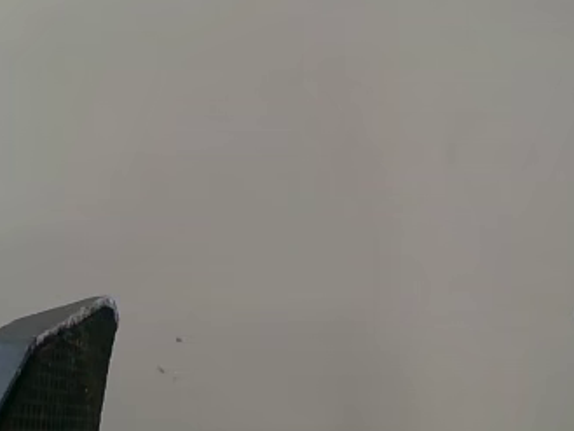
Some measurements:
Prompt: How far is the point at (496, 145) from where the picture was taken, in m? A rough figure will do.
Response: 0.23 m

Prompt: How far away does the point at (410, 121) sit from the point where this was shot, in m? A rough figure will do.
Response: 0.23 m

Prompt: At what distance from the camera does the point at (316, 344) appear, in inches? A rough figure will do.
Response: 6 in

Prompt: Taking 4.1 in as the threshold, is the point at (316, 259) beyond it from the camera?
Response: yep

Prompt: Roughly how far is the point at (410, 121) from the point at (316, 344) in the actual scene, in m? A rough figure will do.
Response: 0.10 m

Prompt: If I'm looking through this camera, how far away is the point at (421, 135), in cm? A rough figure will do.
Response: 23 cm

